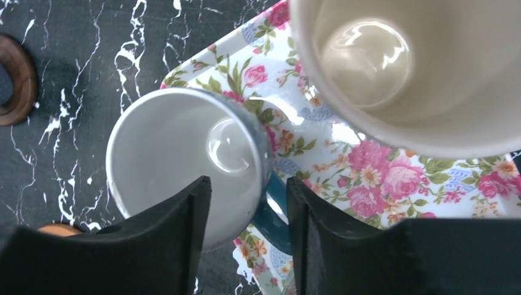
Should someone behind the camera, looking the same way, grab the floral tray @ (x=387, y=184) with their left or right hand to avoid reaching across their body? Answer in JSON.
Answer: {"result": "right"}
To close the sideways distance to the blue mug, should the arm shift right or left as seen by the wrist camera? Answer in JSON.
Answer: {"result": "left"}
